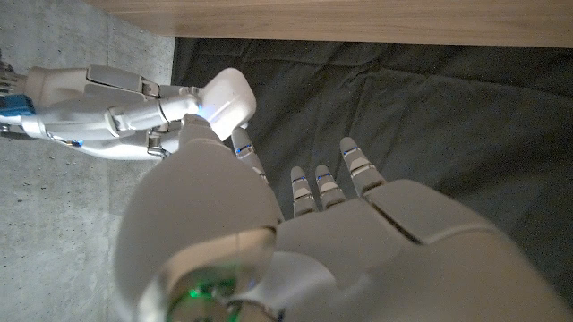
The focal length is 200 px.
**Question:** Quick one: depth of point <269, 49>? (in centimetres) Return JSON.
**Answer:** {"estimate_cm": 60.6}

**Question:** Could you estimate how far point <324, 109> is from the camera? (in centimetres) Return JSON.
**Answer:** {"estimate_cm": 56.1}

**Question:** Range to point <233, 82>? (in centimetres) Return JSON.
**Answer:** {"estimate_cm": 17.2}

**Question:** Estimate the distance from the camera to point <274, 131>. (in centimetres) Return JSON.
**Answer:** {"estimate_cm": 64.2}

**Question:** How far back from the lens is point <440, 122>? (in centimetres) Return JSON.
**Answer:** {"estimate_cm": 45.4}

**Question:** distance between point <274, 131> and point <158, 48>? (in centimetres) Return JSON.
**Answer:** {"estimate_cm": 63.8}

**Question:** Let me check the distance from point <233, 82> to point <440, 122>. (in centimetres) Return JSON.
**Answer:** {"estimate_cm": 49.1}

**Question:** What's the distance to point <158, 48> from the camera position? (in centimetres) Return JSON.
**Answer:** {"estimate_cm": 83.7}

